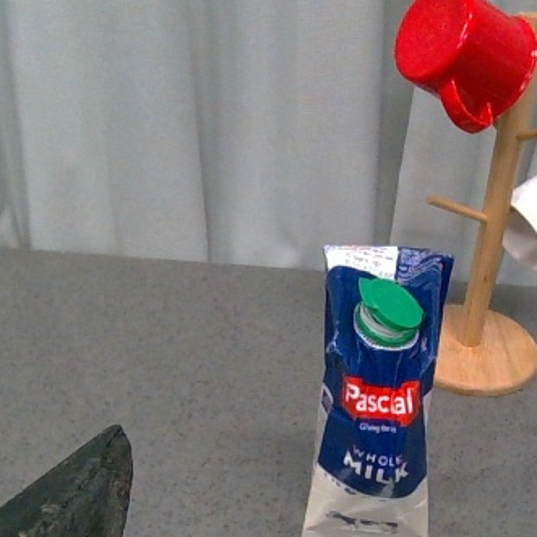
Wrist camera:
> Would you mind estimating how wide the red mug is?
9.2 centimetres
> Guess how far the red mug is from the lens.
39.5 centimetres
